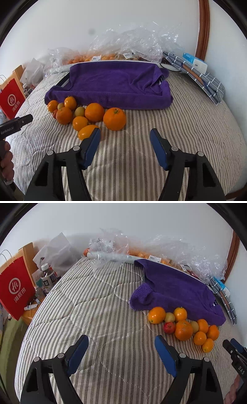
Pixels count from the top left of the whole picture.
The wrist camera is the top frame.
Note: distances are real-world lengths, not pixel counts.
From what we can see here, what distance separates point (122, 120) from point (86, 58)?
0.436m

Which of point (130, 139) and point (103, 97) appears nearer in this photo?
point (130, 139)

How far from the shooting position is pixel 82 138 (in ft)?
0.469

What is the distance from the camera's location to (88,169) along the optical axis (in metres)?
0.121

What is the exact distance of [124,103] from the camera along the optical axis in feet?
0.679

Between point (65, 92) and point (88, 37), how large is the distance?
0.403m

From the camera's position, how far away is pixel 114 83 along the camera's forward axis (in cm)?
28.6

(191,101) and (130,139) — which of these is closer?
(130,139)

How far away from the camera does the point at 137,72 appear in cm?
31.8

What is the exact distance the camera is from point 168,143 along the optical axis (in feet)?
0.262

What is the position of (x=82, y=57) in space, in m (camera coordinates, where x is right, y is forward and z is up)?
(-0.241, 0.445, 0.266)

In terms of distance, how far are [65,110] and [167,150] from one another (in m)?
0.199

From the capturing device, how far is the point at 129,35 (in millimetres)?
390

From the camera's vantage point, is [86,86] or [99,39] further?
[99,39]

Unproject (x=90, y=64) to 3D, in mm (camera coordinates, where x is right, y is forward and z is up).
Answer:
(-142, 351, 168)

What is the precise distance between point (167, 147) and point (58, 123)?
0.742 feet

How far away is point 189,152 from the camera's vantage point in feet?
0.445
